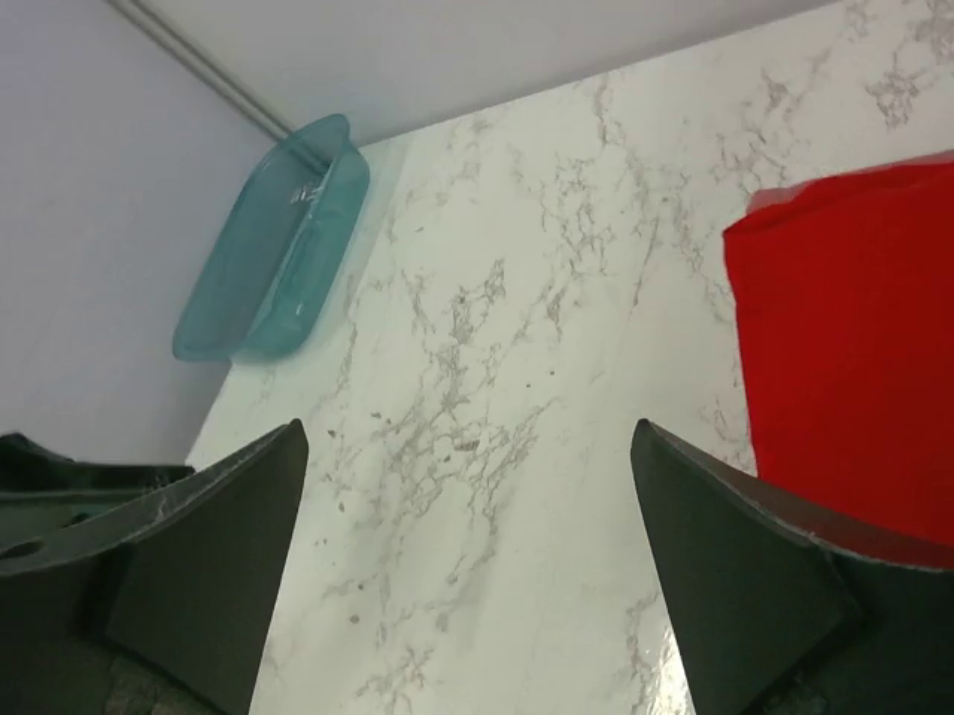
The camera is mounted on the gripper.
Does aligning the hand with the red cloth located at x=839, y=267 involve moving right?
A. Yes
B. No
A.
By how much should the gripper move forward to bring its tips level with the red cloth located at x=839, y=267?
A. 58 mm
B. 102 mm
B.
